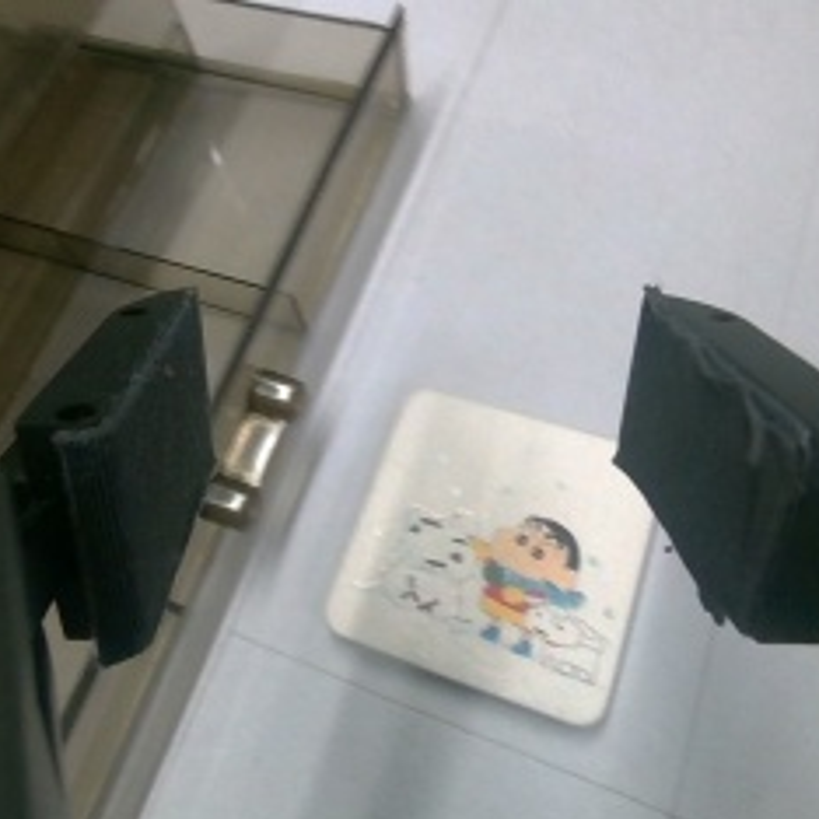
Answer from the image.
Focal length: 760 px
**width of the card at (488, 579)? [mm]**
Somewhere near 58 mm.

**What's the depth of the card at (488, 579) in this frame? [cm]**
That's 15.7 cm.

